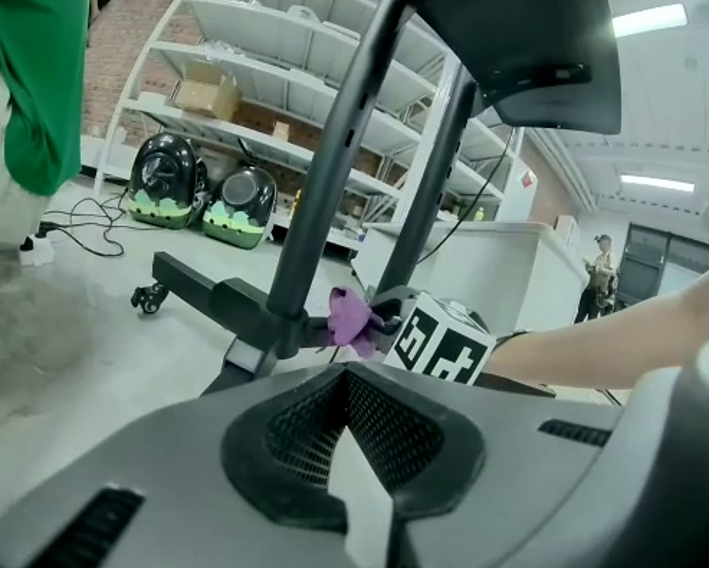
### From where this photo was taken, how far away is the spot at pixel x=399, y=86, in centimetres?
122.6cm

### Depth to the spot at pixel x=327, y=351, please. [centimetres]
47.9cm

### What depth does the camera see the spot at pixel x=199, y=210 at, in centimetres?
85.4cm

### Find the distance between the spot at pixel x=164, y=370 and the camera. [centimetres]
24.5cm

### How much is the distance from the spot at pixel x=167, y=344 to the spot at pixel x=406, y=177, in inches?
60.0in

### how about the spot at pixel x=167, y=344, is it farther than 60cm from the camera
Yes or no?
No

